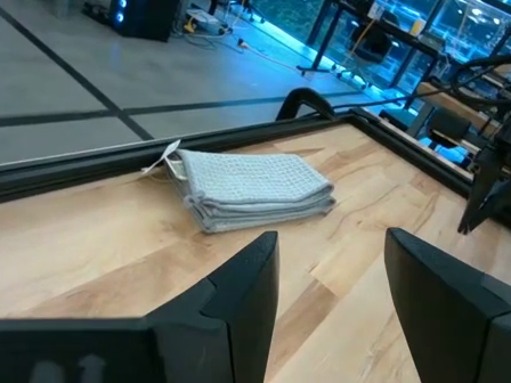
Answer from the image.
Query: Should the hand be moved left or right to match up with the cloth located at (245,190)?
A) right
B) left
Result: B
Query: Along the approach vector, what's the offset from the TCP to the cloth located at (245,190)?
A) 13cm
B) 26cm
Result: B
